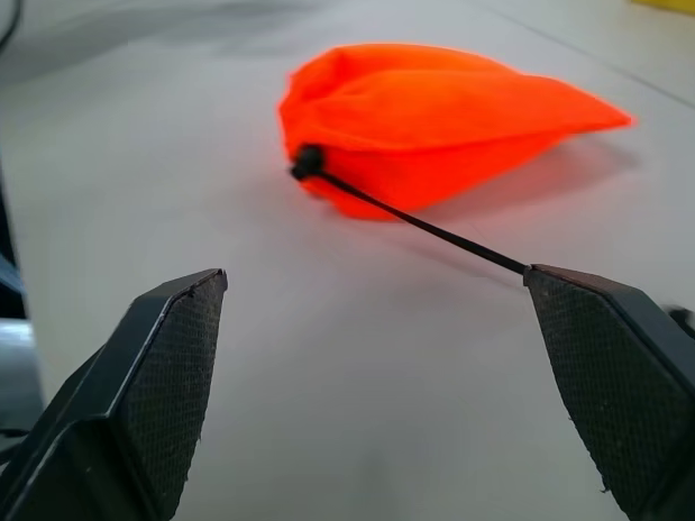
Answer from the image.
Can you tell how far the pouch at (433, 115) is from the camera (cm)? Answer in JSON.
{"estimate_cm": 22.0}
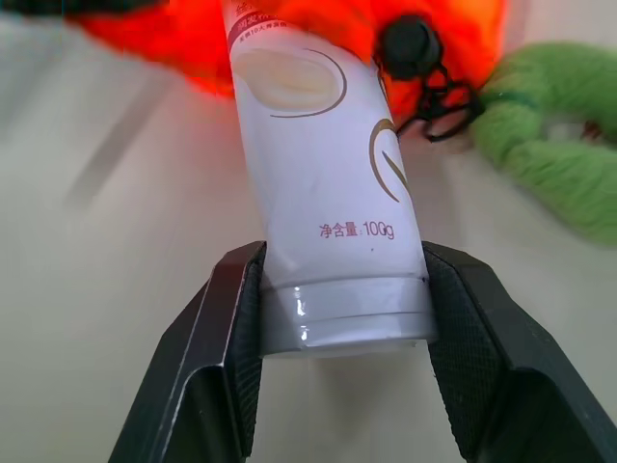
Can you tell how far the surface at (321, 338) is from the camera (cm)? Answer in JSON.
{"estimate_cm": 7.3}
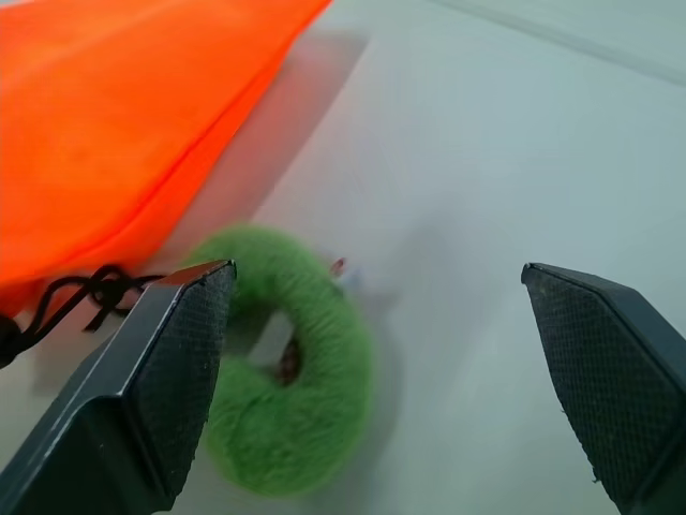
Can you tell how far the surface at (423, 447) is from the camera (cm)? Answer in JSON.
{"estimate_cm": 11.4}
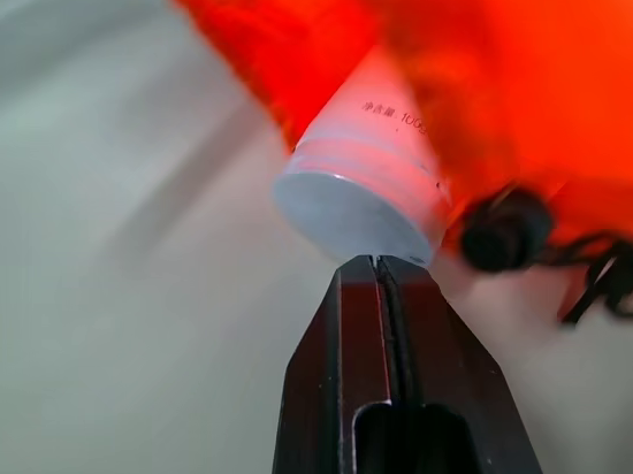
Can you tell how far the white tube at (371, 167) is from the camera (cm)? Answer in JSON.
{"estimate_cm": 9.8}
